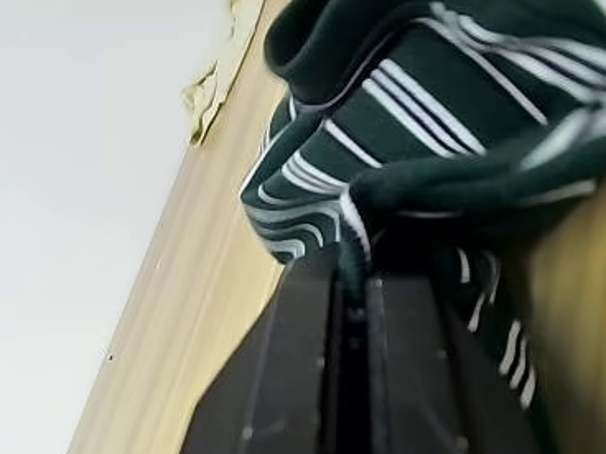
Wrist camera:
farther-by the spot at pixel (51, 273) vs the spot at pixel (463, 199) = 21.9 inches
farther-by the spot at pixel (4, 91) vs the spot at pixel (382, 160) = 19.7 inches
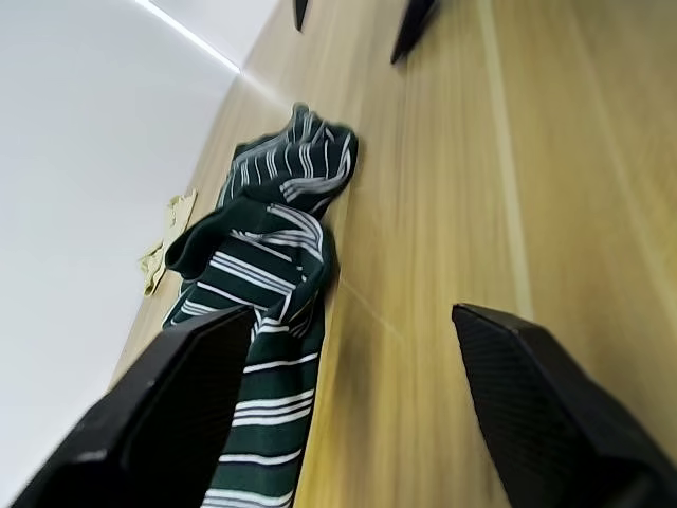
farther-by the spot at pixel (148, 296) vs the spot at pixel (382, 385) = 19.9 inches
farther-by the pale wall located at (86, 159) vs the T-shirt located at (263, 255) = 17.7 inches
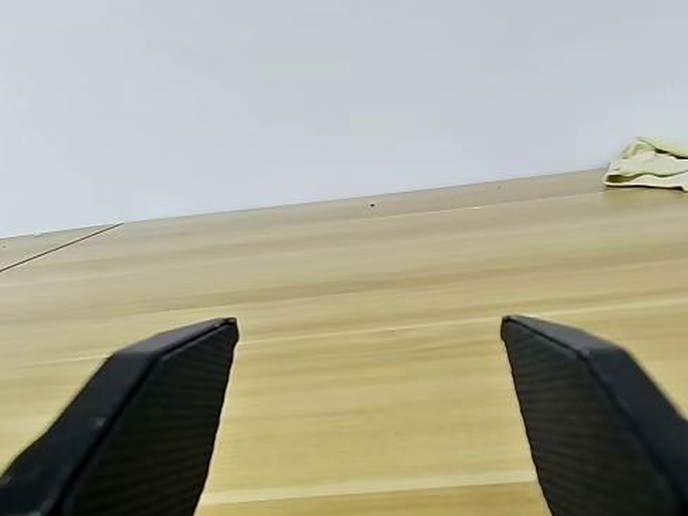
farther-by the spot at pixel (578, 222) vs the spot at pixel (151, 306) = 2.4 inches
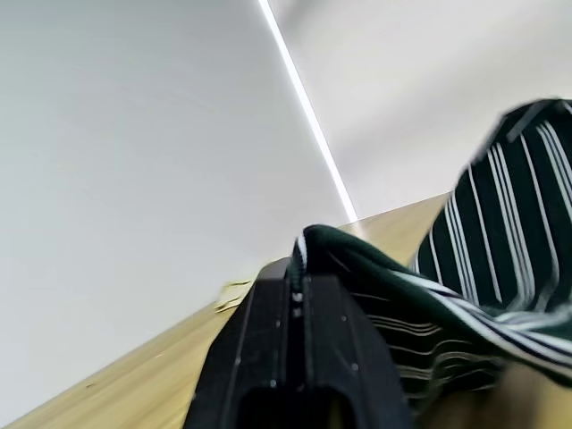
farther-by the spot at pixel (120, 29) vs the spot at pixel (323, 280) = 25.1 inches
